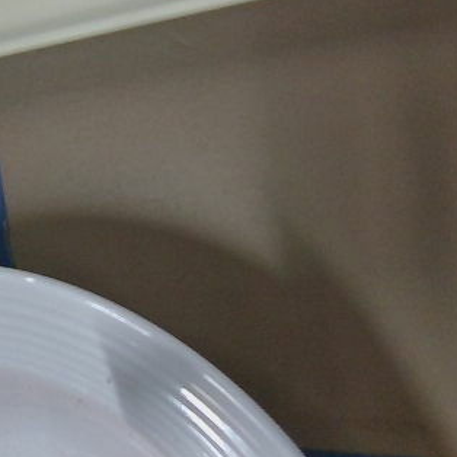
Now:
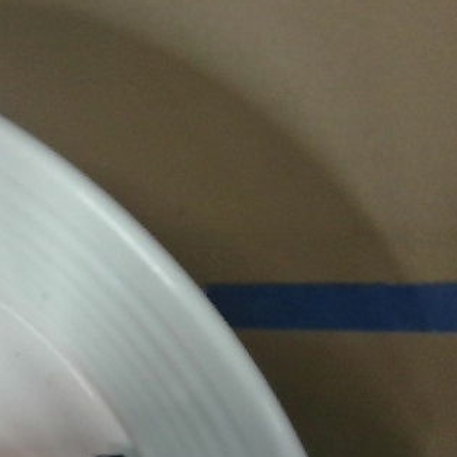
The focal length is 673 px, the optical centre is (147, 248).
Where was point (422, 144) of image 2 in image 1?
[388, 364]
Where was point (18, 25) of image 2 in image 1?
[105, 254]
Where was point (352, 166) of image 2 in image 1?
[340, 374]
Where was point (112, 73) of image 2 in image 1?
[172, 294]
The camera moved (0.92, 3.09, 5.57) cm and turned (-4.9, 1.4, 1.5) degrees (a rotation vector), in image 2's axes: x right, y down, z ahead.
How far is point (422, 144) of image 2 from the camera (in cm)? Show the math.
Same point in image 1: (388, 364)
Lens distortion: small
Corrected for the turn = (388, 364) rotated by (4.9, -1.4, -1.5) degrees = (369, 299)
Shift in y = 299 - 144 = 155 px
Pixels from centre = 299 - 248 = 51 px
Depth = (focal length * move down - pixels from centre * move ahead) / shift = (673 * 3.09 - 51 * 5.57) / 155 = (2079.57 - 284.07) / 155 = 1795.5 / 155 = 11.6 cm
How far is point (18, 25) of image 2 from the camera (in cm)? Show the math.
Same point in image 1: (105, 254)
Lens distortion: small
Corrected for the turn = (105, 254) rotated by (4.9, -1.4, -1.5) degrees = (88, 198)
Shift in y = 198 - 25 = 173 px
Pixels from centre = 198 - 248 = -50 px
Depth = (focal length * move down - pixels from centre * move ahead) / shift = (673 * 3.09 - (-50) * 5.57) / 173 = (2079.57 - (-278.5)) / 173 = 2358.07 / 173 = 13.6 cm
